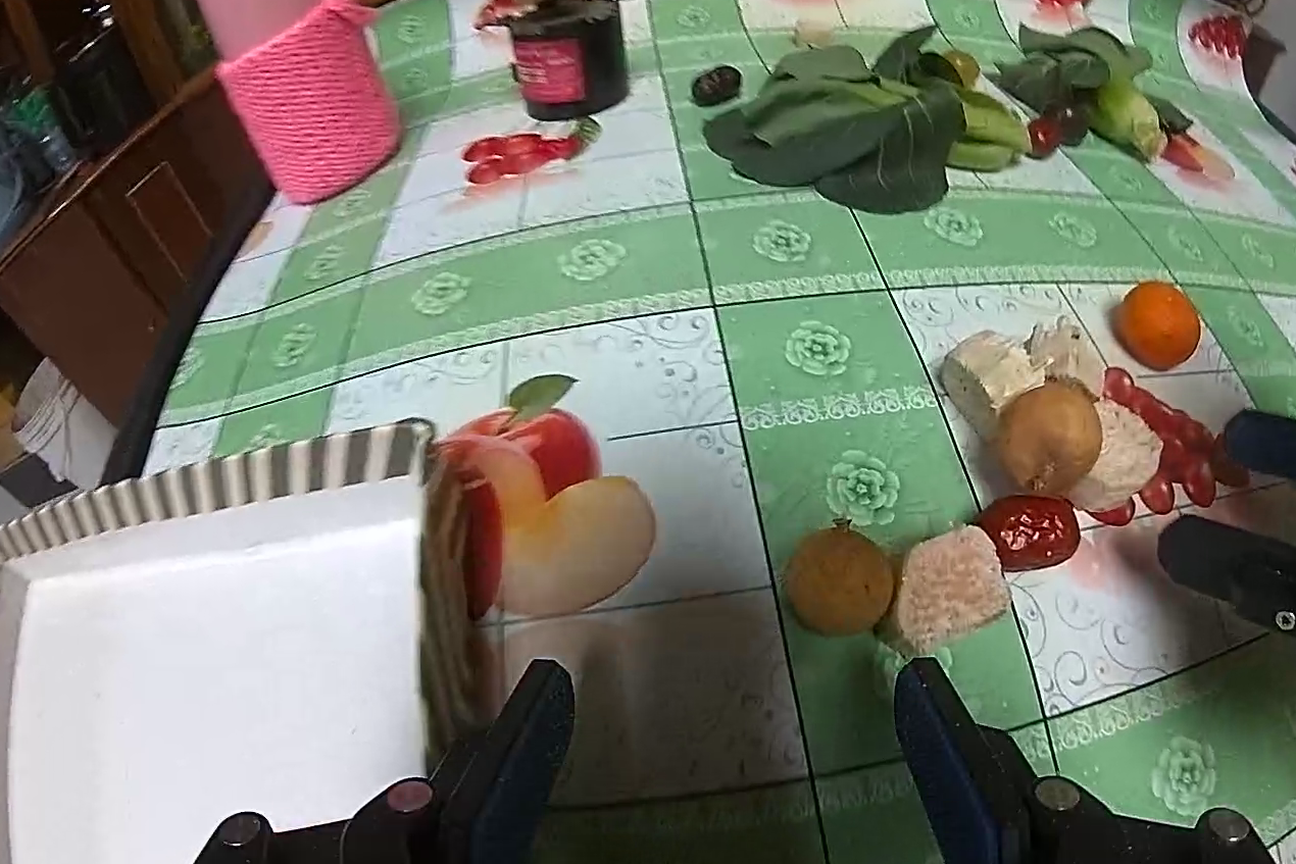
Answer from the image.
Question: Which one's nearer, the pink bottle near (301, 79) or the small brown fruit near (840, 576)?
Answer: The closer one is the small brown fruit.

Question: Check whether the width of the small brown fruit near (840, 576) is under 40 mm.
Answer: yes

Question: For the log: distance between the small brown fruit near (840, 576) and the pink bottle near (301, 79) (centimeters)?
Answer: About 31.4 cm.

